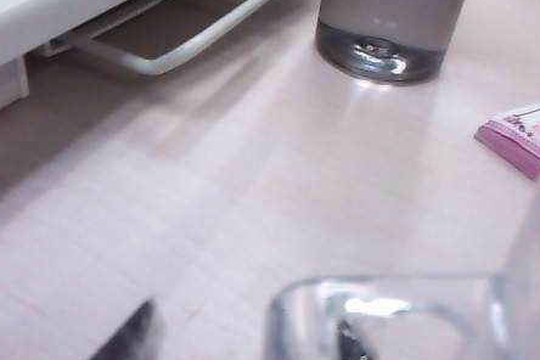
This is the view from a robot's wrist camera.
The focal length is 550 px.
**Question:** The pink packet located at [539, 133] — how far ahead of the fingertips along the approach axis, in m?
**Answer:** around 0.143 m

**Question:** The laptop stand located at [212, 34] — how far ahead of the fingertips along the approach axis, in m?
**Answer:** around 0.142 m

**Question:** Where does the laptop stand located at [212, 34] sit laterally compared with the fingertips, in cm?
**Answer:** 2.4 cm to the left

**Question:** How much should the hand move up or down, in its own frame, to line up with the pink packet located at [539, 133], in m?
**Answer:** 0.050 m down

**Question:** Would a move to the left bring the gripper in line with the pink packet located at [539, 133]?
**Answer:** no

